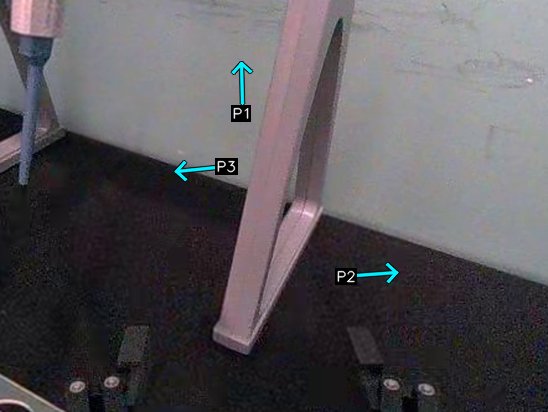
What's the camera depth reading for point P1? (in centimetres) Around 40.9cm.
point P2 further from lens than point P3 No.
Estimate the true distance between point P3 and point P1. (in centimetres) Around 12.6cm.
